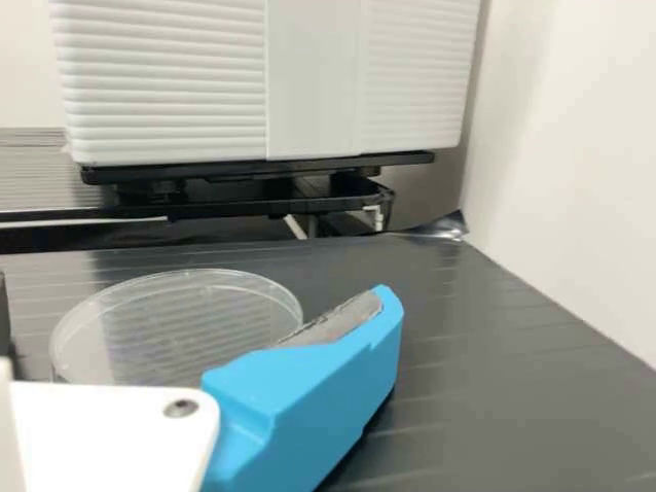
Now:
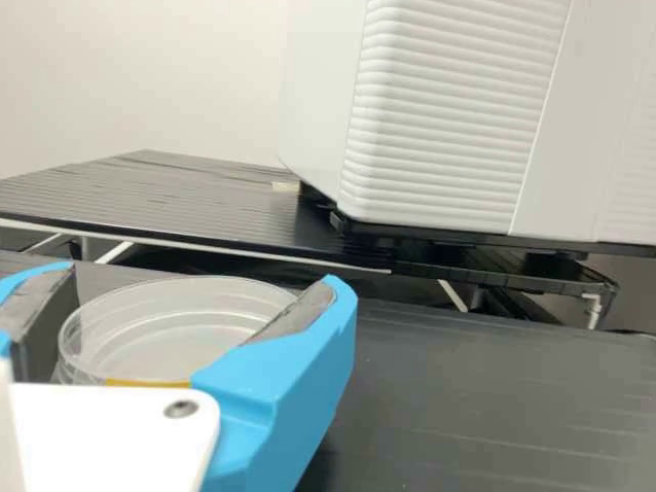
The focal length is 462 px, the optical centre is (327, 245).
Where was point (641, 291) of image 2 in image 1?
[429, 197]
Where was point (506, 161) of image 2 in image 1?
[240, 81]
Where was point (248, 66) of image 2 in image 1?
[34, 21]
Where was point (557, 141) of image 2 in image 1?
[290, 55]
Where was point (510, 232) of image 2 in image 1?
[268, 156]
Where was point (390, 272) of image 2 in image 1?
[166, 218]
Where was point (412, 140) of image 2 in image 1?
[123, 67]
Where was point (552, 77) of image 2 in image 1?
out of view
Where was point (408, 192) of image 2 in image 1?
[138, 127]
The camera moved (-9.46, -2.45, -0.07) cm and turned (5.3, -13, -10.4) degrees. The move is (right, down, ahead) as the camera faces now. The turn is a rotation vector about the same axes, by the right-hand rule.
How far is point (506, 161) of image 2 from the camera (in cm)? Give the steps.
Same point in image 1: (240, 81)
Lens distortion: small
Without the rotation = (240, 81) rotated by (-5.3, 13, 10.4) degrees = (372, 126)
Shift in x = 372 − 506 = -134 px
Pixels from centre = 372 − 327 = 45 px
Depth = (focal length × move right − pixels from centre × move ahead) ÷ shift = (462 × (-9.46) − 45 × (-0.07)) ÷ (-134) = (-4370.52 − (-3.15)) ÷ (-134) = -4367.37 ÷ (-134) = 32.6 cm
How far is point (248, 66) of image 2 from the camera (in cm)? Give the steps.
Same point in image 1: (34, 21)
Lens distortion: small
Without the rotation = (34, 21) rotated by (-5.3, 13, 10.4) degrees = (206, 56)
Shift in x = 206 − 248 = -42 px
Pixels from centre = 206 − 327 = -121 px
Depth = (focal length × move right − pixels from centre × move ahead) ÷ shift = (462 × (-9.46) − (-121) × (-0.07)) ÷ (-42) = (-4370.52 − 8.47) ÷ (-42) = -4378.99 ÷ (-42) = 104.3 cm
